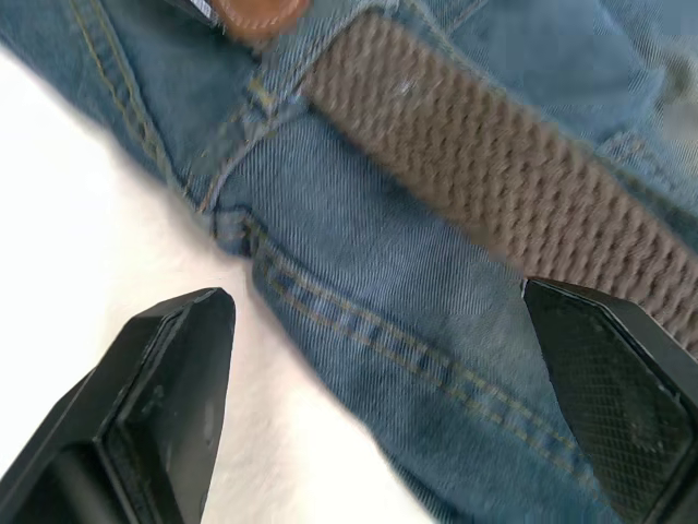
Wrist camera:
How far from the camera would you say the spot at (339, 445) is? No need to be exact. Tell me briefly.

Seen from the camera, the spot at (339, 445) lies at a depth of 133mm.

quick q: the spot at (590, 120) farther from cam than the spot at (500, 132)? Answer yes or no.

Yes.

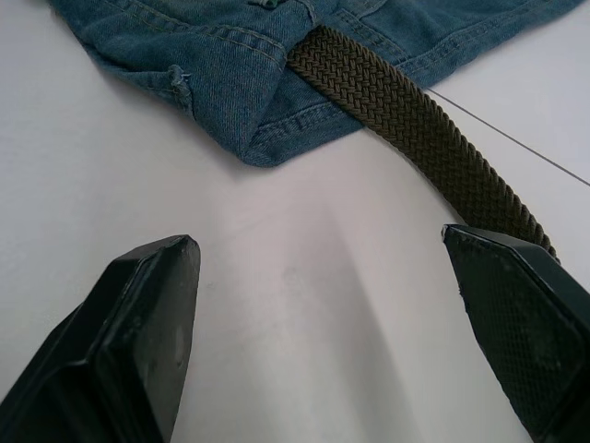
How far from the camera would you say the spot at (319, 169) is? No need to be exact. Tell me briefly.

Seen from the camera, the spot at (319, 169) lies at a depth of 188mm.

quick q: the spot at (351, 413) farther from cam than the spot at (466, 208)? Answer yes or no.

No.

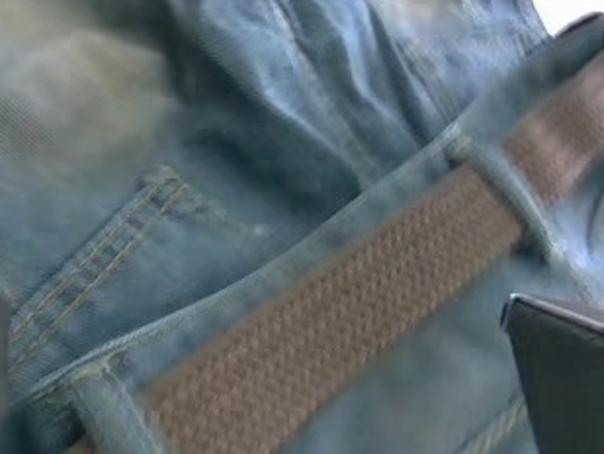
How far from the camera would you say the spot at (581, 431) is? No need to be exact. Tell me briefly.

Seen from the camera, the spot at (581, 431) lies at a depth of 88mm.

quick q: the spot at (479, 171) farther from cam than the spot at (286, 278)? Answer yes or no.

Yes.

